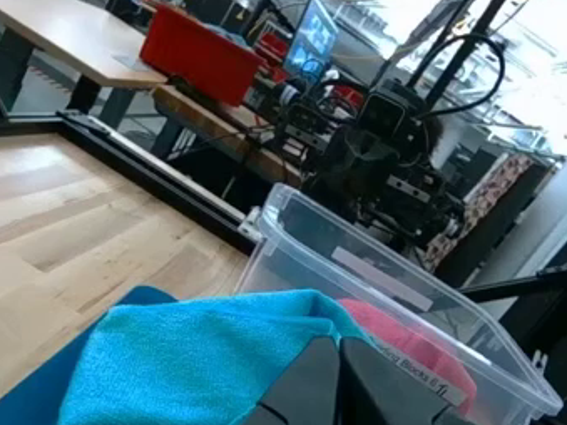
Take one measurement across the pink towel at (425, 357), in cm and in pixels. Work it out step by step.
Real size ≈ 9.9 cm
Edges: (361, 301), (472, 398)
Apparent size = sqrt((472 - 361)^2 + (398 - 301)^2) = 147 px
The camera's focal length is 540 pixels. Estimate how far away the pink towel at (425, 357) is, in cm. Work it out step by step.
Distance = focal length * real size / apparent size = 540 * 9.9 / 147 = 36.4 cm
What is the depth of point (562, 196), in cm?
495.2
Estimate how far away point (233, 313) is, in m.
0.292
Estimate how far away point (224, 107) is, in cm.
211.9
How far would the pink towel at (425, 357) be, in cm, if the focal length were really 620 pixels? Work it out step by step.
Distance = focal length * real size / apparent size = 620 * 9.9 / 147 = 41.8 cm
